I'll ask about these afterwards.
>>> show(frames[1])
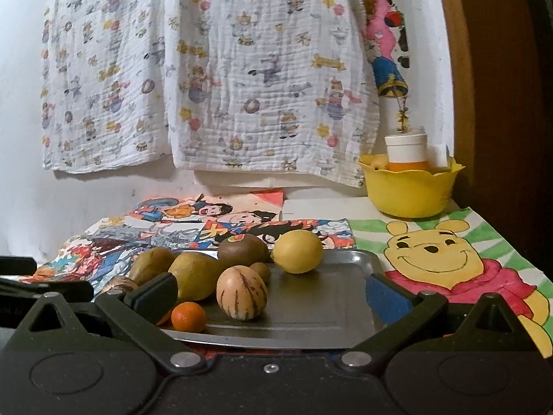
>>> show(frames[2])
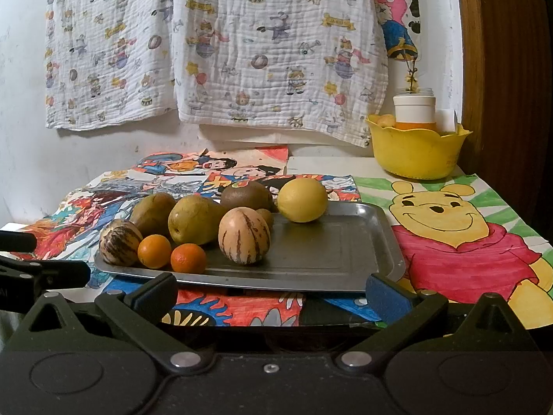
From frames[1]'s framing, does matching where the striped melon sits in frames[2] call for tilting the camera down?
Yes.
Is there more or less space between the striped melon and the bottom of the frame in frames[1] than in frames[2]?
Less.
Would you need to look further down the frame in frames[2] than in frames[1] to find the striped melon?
No.
